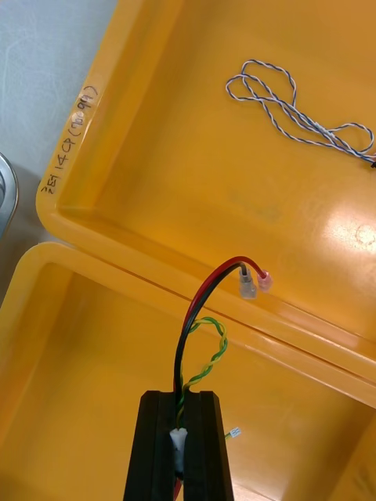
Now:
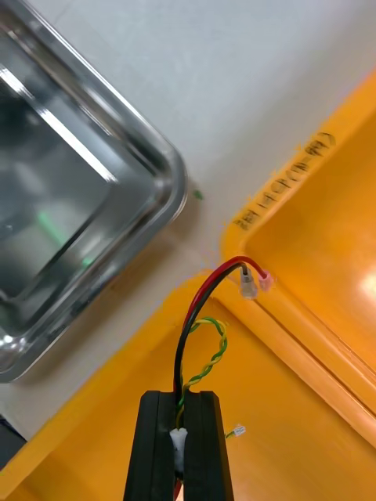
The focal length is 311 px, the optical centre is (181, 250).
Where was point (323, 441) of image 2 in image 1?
[236, 366]
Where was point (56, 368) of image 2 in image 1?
out of view
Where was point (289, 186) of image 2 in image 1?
[75, 142]
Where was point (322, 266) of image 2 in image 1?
[171, 207]
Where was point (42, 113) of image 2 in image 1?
out of view
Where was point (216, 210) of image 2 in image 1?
hidden
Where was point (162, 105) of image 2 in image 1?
out of view
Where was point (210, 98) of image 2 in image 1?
[22, 94]
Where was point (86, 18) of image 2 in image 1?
out of view
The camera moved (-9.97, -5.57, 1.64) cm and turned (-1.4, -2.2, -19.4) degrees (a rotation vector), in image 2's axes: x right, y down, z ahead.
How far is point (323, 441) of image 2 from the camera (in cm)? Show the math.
Match in image 1: (236, 366)
Lens distortion: too large to triangulate
Depth ~ 26.6 cm
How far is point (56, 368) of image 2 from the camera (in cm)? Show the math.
Match in image 1: out of view, so can't triangulate
Depth ~ 28.9 cm
